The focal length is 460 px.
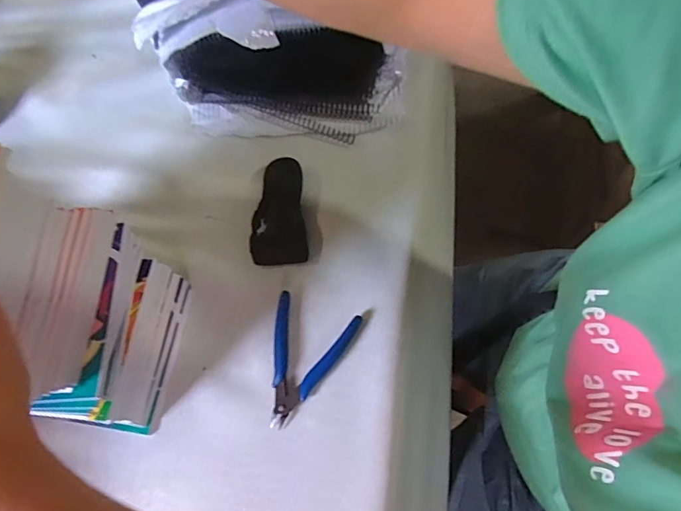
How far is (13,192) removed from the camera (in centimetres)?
30.5

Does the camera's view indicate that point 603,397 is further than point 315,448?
No

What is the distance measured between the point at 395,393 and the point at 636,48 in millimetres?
318

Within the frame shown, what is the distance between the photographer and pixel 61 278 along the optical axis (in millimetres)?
350

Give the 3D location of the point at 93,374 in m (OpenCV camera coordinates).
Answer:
(-0.187, 0.090, 0.353)

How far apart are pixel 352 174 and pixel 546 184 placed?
803 millimetres

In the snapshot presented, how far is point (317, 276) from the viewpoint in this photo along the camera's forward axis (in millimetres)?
474

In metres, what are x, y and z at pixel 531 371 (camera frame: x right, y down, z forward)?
(0.184, 0.112, 0.444)

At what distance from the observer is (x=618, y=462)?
0.241 m

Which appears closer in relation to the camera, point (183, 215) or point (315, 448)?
point (315, 448)

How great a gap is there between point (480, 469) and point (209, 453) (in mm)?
296

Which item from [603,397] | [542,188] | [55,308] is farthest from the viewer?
[542,188]

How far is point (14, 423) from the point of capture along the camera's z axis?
0.171m

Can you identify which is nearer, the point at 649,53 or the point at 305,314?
the point at 649,53

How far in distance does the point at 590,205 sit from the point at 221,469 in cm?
108.1

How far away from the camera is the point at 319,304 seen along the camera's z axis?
0.462 metres

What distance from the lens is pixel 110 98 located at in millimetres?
629

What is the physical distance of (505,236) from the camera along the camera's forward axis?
1252 mm

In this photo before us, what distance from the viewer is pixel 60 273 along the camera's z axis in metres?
0.348

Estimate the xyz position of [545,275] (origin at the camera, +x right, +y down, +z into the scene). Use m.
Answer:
(0.244, 0.024, 0.549)

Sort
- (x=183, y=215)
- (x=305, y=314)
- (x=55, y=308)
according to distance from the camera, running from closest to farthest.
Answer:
(x=55, y=308)
(x=305, y=314)
(x=183, y=215)

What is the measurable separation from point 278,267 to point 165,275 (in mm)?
111

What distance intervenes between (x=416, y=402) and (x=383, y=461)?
65 mm
